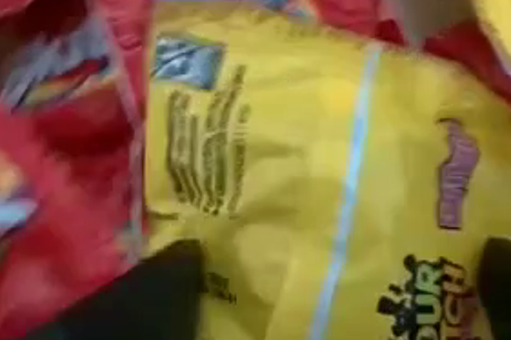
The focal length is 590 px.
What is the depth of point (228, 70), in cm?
9.3
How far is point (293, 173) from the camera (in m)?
0.090
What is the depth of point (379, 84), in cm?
9.3
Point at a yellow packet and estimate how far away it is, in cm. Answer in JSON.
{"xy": [333, 237], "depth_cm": 9.1}
